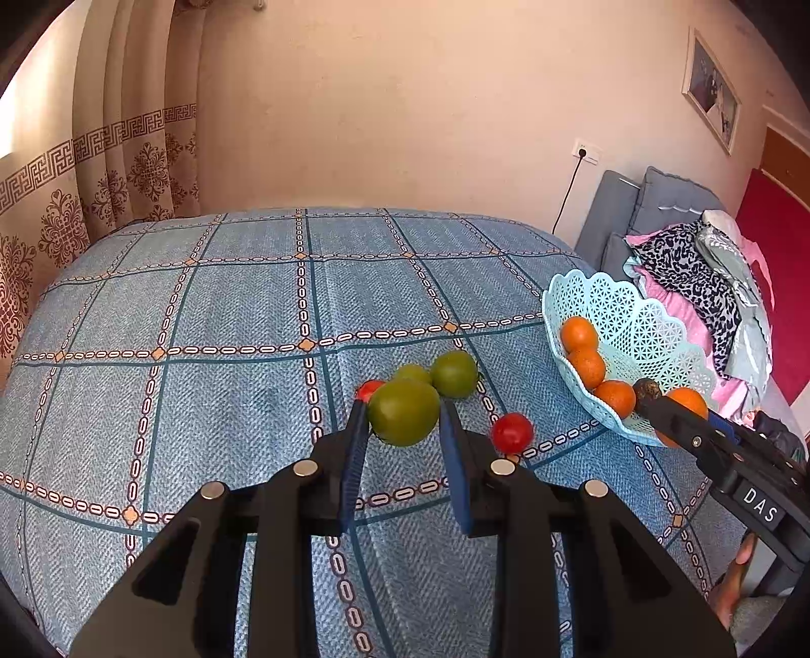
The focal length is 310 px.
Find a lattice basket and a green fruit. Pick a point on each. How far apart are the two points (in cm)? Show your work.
Lattice basket: pixel (642, 341), depth ~ 28.2 cm
Green fruit: pixel (403, 410), depth ~ 11.7 cm
Gap across the image ~ 27.9 cm
Depth gap = 28.2 - 11.7 = 16.5 cm
Total distance = sqrt(gap across the image**2 + depth gap**2) = sqrt(27.9**2 + 16.5**2) = 32.4 cm
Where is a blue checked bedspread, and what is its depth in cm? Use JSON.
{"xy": [192, 353], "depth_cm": 20.2}
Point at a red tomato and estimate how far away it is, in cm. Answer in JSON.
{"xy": [513, 433], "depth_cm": 18.7}
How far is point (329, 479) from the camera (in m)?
0.077
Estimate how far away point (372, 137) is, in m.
0.902
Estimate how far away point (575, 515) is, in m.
0.061
